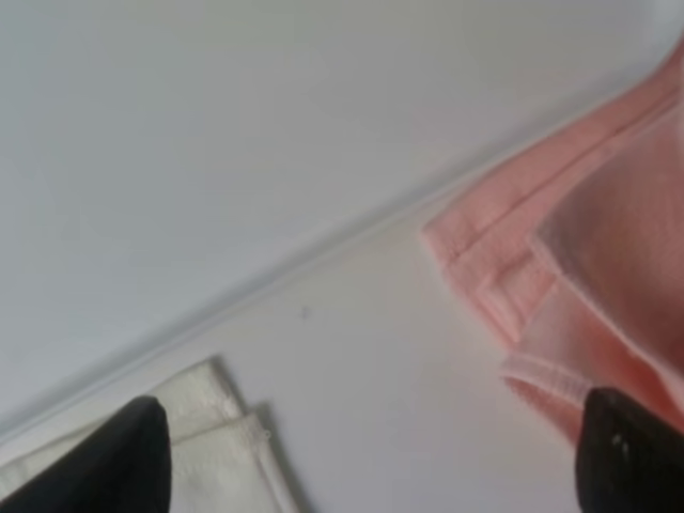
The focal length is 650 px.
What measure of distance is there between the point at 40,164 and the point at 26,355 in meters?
0.07

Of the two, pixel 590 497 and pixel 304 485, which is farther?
pixel 304 485

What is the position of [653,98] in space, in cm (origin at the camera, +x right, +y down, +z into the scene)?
(11.1, -5.5, 23.3)

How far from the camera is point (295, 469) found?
253mm

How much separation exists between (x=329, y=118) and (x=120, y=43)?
3.09 inches

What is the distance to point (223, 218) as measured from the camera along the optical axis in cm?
24.2

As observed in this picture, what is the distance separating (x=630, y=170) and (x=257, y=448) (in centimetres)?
17.0

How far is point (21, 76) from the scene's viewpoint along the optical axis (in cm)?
23.4

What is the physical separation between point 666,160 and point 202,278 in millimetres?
170

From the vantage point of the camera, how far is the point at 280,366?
0.812 ft

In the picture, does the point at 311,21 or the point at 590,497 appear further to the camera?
the point at 311,21

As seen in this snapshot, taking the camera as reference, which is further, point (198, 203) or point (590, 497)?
point (198, 203)

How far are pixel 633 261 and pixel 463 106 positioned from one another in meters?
0.08

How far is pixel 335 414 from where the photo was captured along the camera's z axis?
25.0cm

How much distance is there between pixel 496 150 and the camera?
23.6 centimetres

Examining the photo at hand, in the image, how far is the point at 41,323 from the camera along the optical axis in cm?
24.8

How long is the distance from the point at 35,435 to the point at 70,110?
0.12 metres

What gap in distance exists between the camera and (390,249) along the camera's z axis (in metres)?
0.24

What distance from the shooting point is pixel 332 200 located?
0.787 feet

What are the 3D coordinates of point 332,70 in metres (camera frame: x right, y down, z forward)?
(-0.003, -0.066, 0.234)

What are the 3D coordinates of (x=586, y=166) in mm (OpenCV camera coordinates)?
(88, -32, 236)
